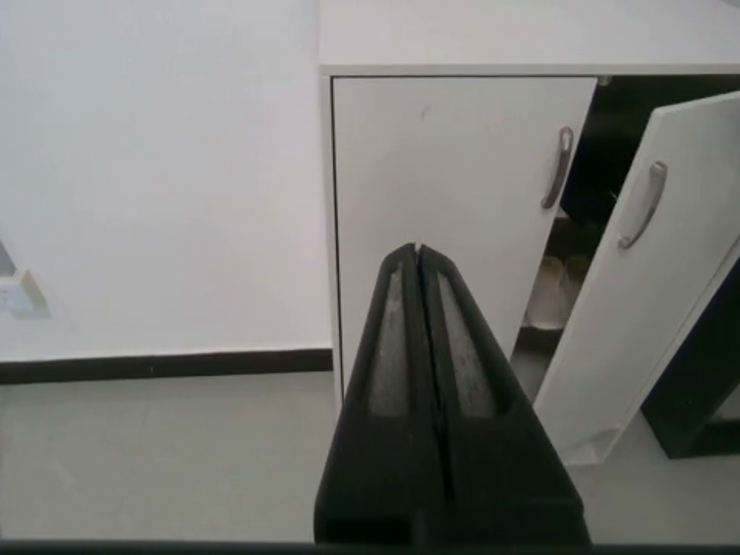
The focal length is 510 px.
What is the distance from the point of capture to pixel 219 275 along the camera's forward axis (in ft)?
2.873

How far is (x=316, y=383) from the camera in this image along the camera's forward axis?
3.418 ft

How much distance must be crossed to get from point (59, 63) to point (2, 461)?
72.4cm

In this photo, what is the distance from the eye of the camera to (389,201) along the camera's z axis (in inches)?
18.99

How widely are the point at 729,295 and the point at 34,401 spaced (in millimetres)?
1257

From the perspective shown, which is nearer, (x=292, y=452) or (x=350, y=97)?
(x=350, y=97)

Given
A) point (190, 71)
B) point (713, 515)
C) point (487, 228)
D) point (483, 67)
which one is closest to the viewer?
point (483, 67)

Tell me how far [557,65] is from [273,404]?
0.806m

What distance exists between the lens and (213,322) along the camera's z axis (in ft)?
3.131

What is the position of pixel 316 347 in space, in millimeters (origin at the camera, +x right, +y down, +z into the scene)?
(-109, 142, 1023)

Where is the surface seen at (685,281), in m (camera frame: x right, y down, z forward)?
(0.369, 0.005, 0.582)

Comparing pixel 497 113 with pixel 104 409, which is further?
pixel 104 409

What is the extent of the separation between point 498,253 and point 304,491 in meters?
0.586

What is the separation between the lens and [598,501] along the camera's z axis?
88.8cm

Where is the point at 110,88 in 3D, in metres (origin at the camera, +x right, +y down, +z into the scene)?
(-0.334, -0.243, 0.650)

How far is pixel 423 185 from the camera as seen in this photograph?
477mm

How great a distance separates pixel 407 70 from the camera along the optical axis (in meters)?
0.397

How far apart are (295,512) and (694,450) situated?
76.1cm

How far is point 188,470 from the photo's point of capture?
90.8 cm

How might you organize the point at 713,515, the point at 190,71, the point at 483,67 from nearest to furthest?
the point at 483,67 → the point at 190,71 → the point at 713,515

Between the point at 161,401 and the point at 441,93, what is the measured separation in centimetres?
85.1

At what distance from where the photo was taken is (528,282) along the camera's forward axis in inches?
23.10

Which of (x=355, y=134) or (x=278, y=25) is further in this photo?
(x=278, y=25)
